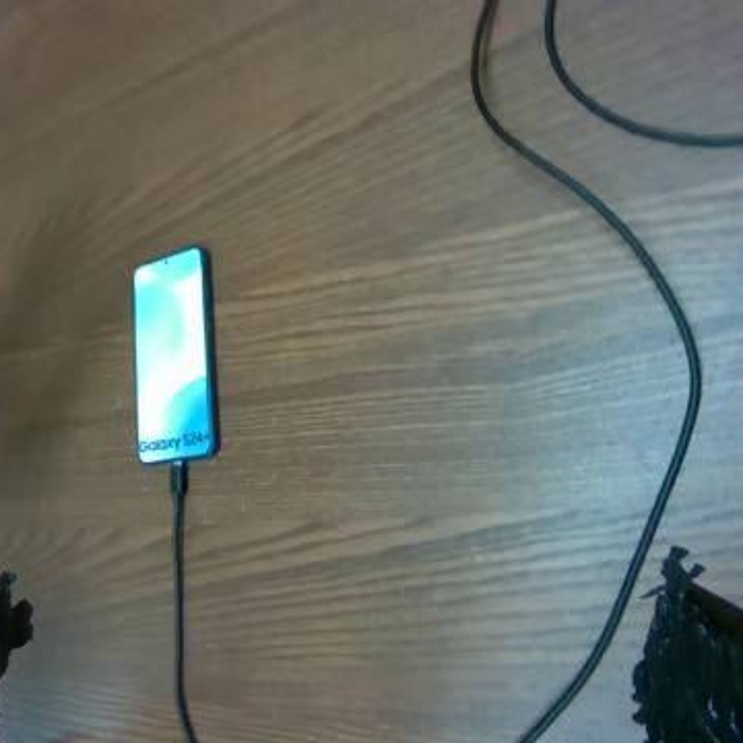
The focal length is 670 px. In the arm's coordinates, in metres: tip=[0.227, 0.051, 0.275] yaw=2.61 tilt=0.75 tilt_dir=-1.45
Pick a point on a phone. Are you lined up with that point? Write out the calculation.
Phone: pixel (170, 281)
Where the gripper would land if it went straight down: (609, 507)
Gap right in the image ≈ -0.306 m
Gap up in the image ≈ 0.160 m
Image right, in the arm's axes = (cos(yaw), sin(yaw)) = (cos(2.61), sin(2.61)) = (-0.862, 0.507)
Image up, in the arm's axes = (-sin(yaw), cos(yaw)) = (-0.507, -0.862)
Move = gap right × image right + gap up × image up = -0.306 × (-0.862, 0.507) + 0.160 × (-0.507, -0.862) = (0.183, -0.293) m
New position = tip + move = (0.227, 0.051) + (0.183, -0.293) = (0.410, -0.242) m
Distance to move = √(0.183² + (-0.293)²) = 0.345 m
Lined up (within 0.02 m)? 0.345 ≥ 0.02, so no
